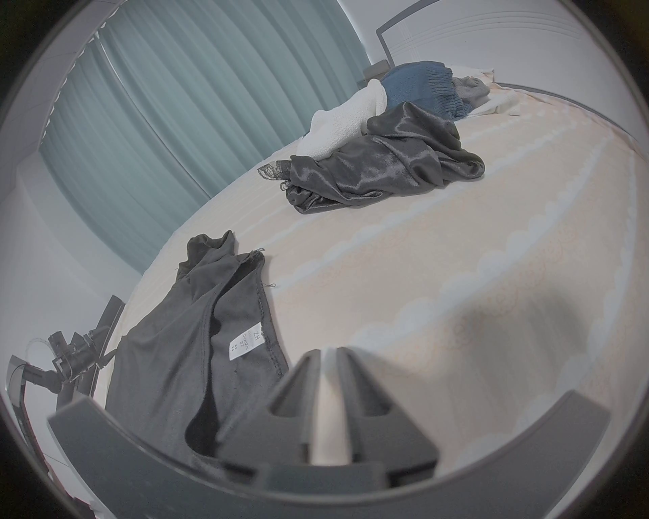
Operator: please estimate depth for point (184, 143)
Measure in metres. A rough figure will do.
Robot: 1.02
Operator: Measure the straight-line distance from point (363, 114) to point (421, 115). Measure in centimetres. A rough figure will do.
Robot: 9
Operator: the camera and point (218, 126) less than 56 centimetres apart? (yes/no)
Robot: no
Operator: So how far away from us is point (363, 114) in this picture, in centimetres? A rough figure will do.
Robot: 18
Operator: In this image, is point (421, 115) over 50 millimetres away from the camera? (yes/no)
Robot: yes
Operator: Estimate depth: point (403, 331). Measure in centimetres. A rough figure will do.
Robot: 8
